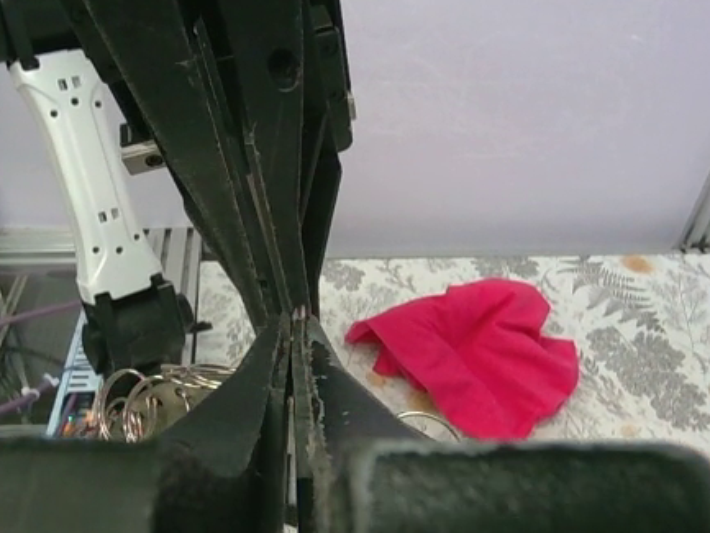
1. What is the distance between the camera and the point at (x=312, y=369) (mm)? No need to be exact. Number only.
107
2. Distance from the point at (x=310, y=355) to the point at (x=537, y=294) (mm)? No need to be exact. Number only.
638
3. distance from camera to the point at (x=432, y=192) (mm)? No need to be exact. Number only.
883
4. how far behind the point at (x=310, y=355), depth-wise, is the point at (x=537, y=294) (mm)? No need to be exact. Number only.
605
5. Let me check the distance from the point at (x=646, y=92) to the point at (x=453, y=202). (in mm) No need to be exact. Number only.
277
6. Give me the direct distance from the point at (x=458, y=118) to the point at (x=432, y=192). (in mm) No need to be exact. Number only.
109
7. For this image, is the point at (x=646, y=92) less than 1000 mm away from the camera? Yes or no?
yes
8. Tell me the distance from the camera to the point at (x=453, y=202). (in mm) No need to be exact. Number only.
899
